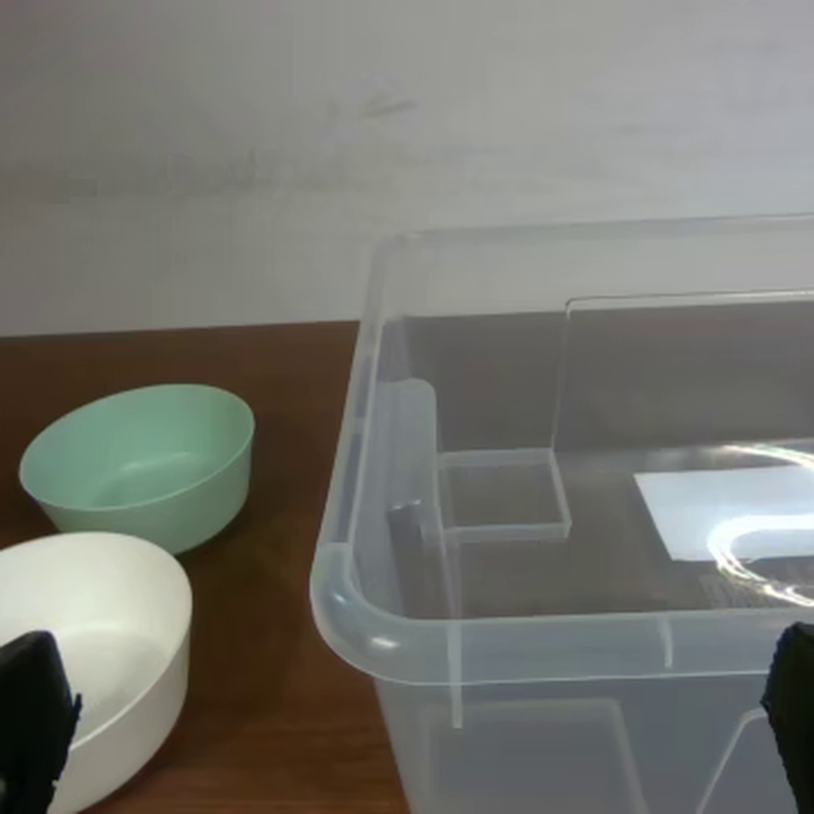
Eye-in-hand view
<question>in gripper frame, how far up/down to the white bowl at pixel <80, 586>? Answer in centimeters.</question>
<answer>The up/down move of the end effector in its own frame that lines it up with the white bowl at pixel <80, 586> is 13.5 cm down.</answer>
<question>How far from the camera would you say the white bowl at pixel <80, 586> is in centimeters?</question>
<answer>31.5 cm.</answer>
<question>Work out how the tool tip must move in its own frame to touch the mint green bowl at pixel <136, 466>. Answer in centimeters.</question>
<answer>Move the gripper 17.2 cm left, 14.8 cm down and 30.1 cm forward.</answer>
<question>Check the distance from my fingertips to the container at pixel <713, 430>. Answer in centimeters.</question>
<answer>36.5 cm away.</answer>
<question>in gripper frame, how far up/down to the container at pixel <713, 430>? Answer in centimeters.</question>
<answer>The gripper's vertical error to the container at pixel <713, 430>, expressed in its own frame, is 12.4 cm down.</answer>
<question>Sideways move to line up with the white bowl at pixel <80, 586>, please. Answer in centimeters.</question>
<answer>Probably 15.0 cm left.</answer>
